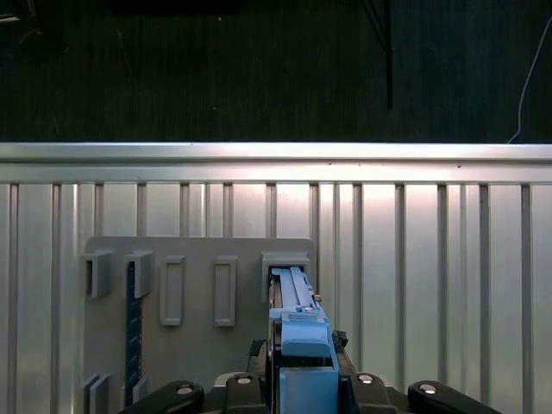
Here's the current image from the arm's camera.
How far should the jaws open to grab the grey holder block located at (x=225, y=263)?
0.018 meters
How long does the grey holder block located at (x=225, y=263) measure from end to end?
[A] 0.035 meters
[B] 0.060 meters
[C] 0.104 meters
[B]
